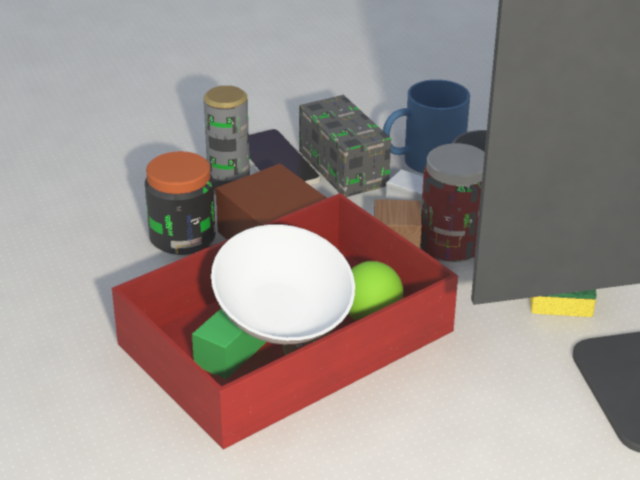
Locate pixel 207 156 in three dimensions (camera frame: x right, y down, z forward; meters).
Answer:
(-0.138, -0.103, 1.575)

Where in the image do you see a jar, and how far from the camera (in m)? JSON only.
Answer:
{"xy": [180, 202], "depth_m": 1.447}

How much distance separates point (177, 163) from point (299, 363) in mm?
340

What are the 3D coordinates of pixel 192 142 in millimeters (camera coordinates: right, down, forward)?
(-170, -130, 1706)

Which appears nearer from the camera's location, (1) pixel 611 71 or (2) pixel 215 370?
(1) pixel 611 71

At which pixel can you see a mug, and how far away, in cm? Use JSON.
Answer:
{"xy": [430, 120], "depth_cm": 159.9}

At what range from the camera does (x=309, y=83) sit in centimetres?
184.5

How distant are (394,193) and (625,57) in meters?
0.53

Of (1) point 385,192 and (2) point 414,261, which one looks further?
(1) point 385,192

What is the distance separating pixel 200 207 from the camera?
1462 millimetres

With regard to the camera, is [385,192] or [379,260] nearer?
[379,260]

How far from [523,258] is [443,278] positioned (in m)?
0.20

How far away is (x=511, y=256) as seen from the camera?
115.9 centimetres

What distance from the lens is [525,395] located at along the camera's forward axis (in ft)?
4.26

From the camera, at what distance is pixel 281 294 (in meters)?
1.34

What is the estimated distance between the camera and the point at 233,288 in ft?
4.36

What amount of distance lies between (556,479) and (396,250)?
32.7cm

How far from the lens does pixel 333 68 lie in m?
1.88

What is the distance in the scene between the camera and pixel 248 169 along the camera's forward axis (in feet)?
5.22
